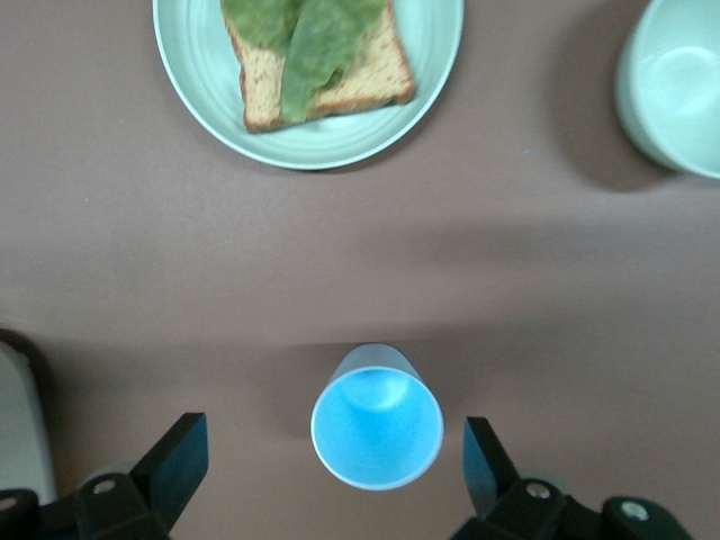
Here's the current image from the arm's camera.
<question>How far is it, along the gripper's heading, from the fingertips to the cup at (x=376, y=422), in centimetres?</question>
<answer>about 15.9 centimetres</answer>
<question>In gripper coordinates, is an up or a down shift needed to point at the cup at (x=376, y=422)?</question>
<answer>down</answer>
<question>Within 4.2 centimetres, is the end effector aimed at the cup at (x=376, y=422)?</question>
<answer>no</answer>
